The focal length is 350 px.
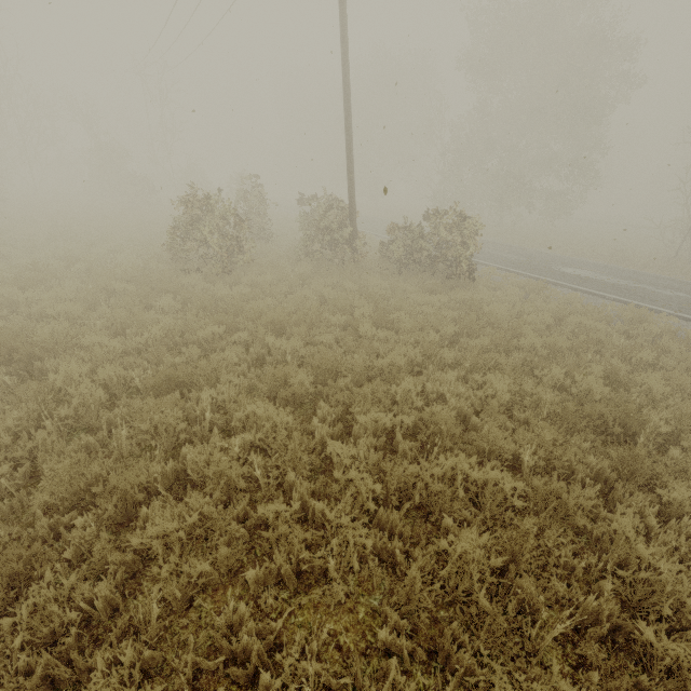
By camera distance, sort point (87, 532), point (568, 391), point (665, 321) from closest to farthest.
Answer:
point (87, 532)
point (568, 391)
point (665, 321)

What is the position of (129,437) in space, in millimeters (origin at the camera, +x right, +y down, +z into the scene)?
(-3113, 1328, 4969)

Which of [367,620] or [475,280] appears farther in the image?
[475,280]

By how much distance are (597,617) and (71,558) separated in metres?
4.98

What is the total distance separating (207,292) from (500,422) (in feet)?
27.2

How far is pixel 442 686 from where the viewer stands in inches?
109

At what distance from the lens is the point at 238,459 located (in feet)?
15.7

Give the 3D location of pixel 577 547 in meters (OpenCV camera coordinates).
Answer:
(2.50, 2.18, 3.73)

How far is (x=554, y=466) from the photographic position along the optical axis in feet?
15.9

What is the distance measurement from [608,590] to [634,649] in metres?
0.46

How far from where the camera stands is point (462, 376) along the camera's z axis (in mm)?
6895

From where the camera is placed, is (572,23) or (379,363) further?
(572,23)

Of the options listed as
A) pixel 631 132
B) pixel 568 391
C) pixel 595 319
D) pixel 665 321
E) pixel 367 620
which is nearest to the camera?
pixel 367 620

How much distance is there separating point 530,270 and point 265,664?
16.8 metres

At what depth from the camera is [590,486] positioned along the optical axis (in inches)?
181

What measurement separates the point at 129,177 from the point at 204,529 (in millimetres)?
31719

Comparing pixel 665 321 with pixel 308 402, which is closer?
pixel 308 402

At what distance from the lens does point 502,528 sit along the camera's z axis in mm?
3730

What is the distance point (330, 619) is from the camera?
10.3 feet

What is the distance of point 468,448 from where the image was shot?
17.2 feet

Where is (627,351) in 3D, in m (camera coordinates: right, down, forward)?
(6.33, 0.13, 7.75)

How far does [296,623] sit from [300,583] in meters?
0.34
